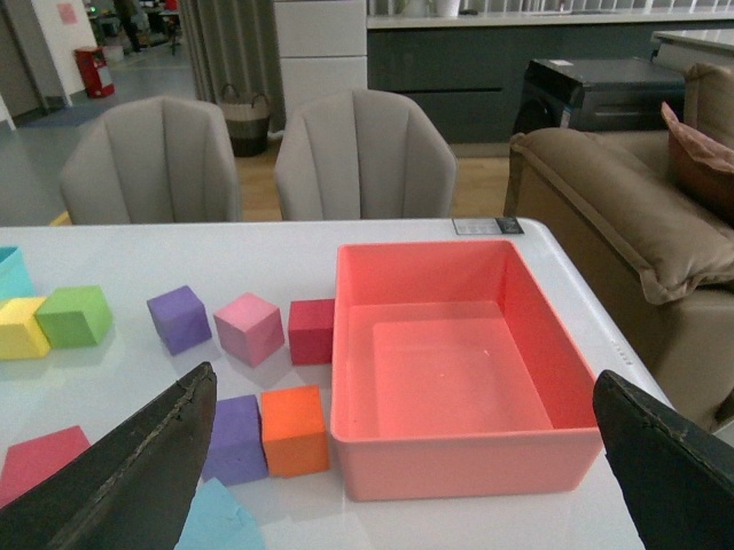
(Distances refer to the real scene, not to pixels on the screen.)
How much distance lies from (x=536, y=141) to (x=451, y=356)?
4.083 feet

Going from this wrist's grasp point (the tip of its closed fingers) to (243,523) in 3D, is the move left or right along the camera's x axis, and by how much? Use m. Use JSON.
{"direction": "left", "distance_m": 0.104}

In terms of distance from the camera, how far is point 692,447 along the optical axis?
0.074 m

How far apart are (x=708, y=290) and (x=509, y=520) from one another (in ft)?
2.648

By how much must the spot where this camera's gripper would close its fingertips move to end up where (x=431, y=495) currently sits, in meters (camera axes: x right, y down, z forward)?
(0.051, 0.174, 0.315)

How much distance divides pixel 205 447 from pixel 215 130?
114.8cm

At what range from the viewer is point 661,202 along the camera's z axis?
1.069m

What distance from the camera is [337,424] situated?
1.271ft

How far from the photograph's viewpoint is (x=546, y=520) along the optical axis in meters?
0.402

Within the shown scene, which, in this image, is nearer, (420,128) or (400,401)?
(400,401)

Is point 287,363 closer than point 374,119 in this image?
Yes

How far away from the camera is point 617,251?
1.063 metres

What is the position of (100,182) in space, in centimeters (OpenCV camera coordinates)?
(-66.8, -24.5, 113.3)

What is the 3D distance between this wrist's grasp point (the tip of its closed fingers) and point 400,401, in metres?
0.434

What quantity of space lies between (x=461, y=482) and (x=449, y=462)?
37mm

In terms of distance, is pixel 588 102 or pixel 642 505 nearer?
pixel 642 505

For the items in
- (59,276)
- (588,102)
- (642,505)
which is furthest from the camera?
(588,102)

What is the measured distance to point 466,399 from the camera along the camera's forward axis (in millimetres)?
519

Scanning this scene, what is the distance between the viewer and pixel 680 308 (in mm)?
913

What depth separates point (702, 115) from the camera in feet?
4.824

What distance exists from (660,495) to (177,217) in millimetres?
1295

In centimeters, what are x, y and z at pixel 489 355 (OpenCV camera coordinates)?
(15.4, 9.5, 57.8)

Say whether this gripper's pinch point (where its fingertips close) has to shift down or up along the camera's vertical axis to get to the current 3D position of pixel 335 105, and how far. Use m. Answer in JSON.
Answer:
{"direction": "up", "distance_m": 0.461}

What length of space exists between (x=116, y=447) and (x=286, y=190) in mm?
1035

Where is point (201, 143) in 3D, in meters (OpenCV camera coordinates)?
(-0.412, -0.340, 1.128)

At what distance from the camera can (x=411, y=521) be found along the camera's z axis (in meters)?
0.405

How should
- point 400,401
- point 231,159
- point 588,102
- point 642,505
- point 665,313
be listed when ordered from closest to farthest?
point 642,505 < point 400,401 < point 665,313 < point 231,159 < point 588,102
